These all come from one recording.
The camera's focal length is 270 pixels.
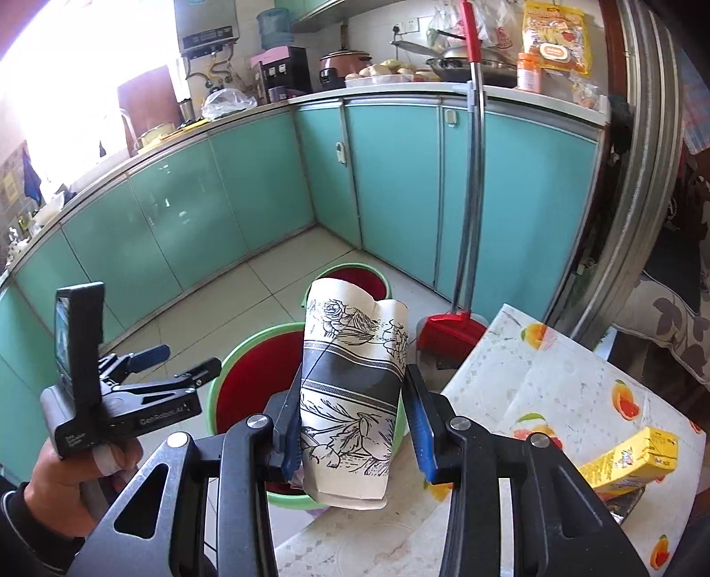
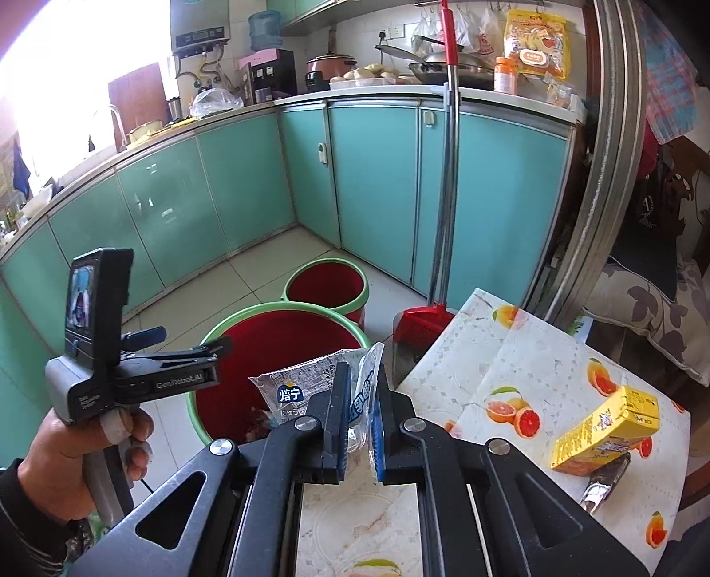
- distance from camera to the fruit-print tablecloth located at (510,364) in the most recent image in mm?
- 314 mm
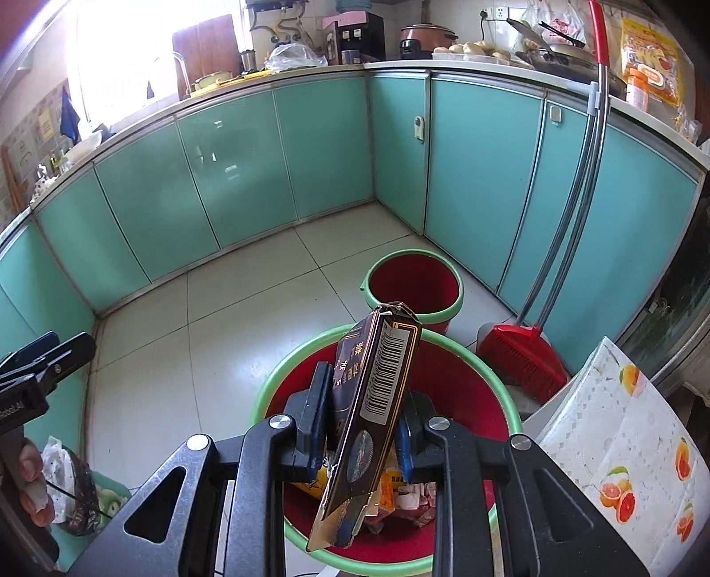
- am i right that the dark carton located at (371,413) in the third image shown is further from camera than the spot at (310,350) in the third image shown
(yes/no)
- no
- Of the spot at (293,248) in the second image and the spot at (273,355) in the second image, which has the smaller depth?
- the spot at (273,355) in the second image
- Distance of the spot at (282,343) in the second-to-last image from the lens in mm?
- 420 mm
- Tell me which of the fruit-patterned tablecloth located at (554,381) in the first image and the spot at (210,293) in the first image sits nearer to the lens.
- the fruit-patterned tablecloth located at (554,381) in the first image
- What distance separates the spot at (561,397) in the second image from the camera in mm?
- 266 mm
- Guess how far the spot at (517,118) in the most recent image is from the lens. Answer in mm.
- 488 mm
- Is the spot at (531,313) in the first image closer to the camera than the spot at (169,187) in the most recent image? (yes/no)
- yes
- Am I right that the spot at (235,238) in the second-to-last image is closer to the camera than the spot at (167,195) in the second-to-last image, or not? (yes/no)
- no
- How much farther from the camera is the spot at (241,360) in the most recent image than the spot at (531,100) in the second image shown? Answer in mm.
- 462 mm
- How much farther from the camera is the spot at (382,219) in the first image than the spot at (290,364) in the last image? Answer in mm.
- 787 mm
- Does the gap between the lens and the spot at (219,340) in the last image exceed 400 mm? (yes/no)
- yes
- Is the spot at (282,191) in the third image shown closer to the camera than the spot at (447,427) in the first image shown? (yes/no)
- no
